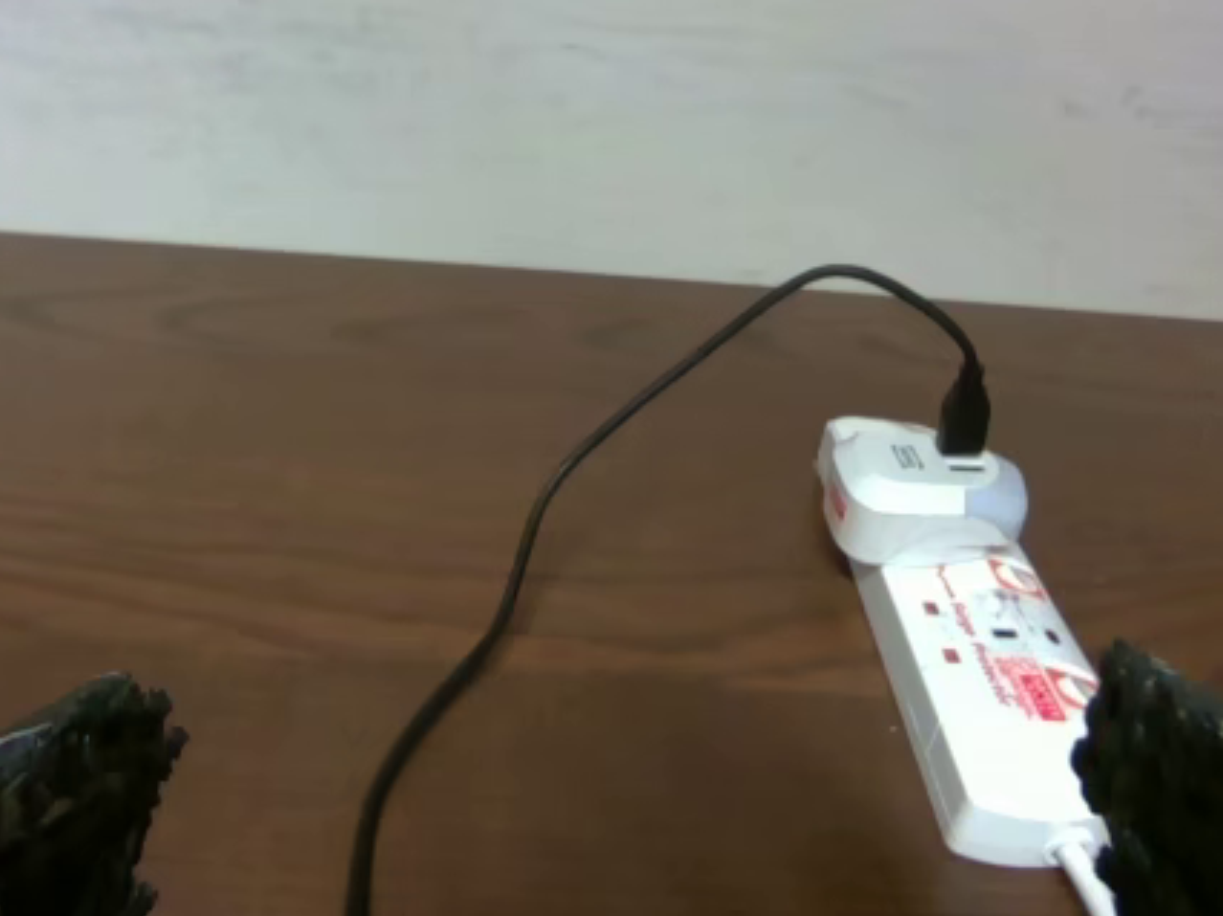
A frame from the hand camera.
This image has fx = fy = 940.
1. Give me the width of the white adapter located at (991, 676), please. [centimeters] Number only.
6.1
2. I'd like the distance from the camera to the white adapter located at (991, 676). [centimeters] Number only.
28.9
